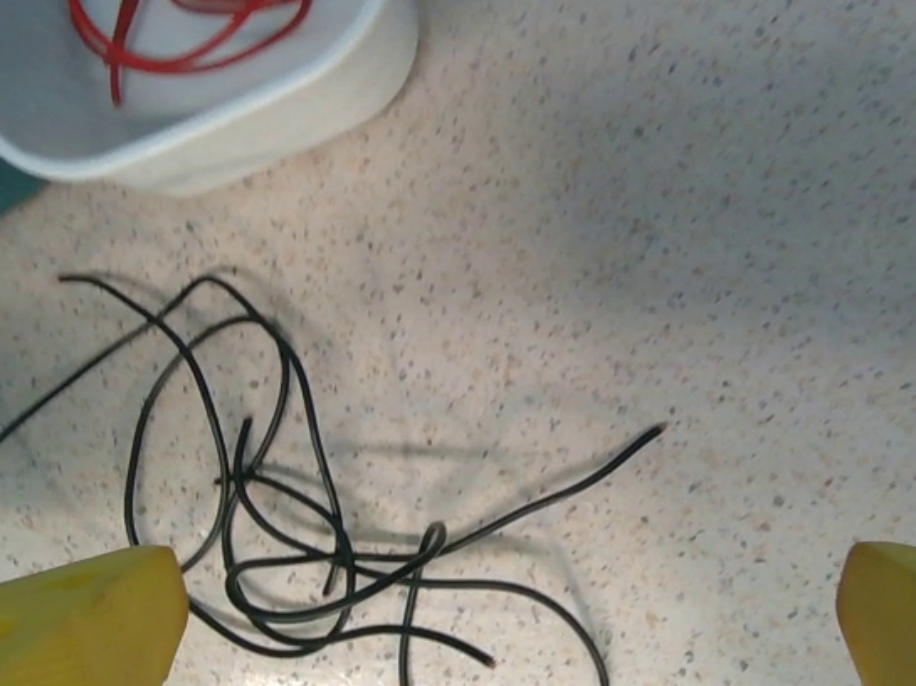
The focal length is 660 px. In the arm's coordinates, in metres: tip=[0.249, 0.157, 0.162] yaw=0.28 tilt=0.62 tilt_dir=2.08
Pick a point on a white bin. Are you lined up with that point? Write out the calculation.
White bin: pixel (189, 135)
Where the gripper would land if lowered vertically: (573, 492)
Offset right in the picture ≈ -0.115 m
Offset up in the picture ≈ 0.115 m
Picture right, in the arm's axes = (cos(yaw), sin(yaw)) = (cos(0.28), sin(0.28)) = (0.961, 0.276)
Picture up, in the arm's axes = (-sin(yaw), cos(yaw)) = (-0.276, 0.961)
Move = offset right × picture right + offset up × picture up = -0.115 × (0.961, 0.276) + 0.115 × (-0.276, 0.961) = (-0.142, 0.079) m
Target = tip + move = (0.249, 0.157) + (-0.142, 0.079) = (0.107, 0.236) m
Length of the move = √((-0.142)² + 0.079²) = 0.162 m
Lined up (within 0.02 m)? 0.162 ≥ 0.02, so no
